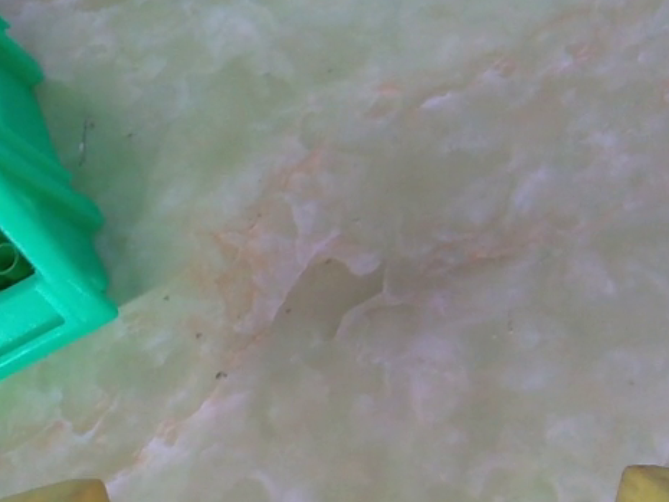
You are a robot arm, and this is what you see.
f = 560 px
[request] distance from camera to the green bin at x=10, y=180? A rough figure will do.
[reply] 189 millimetres
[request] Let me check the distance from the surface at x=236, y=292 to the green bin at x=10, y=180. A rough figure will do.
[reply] 89 millimetres
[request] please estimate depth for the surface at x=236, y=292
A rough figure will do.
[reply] 232 millimetres
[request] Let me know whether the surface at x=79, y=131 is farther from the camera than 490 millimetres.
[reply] No
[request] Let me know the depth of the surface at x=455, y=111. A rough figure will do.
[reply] 236 millimetres
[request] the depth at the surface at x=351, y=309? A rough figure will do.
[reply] 220 millimetres
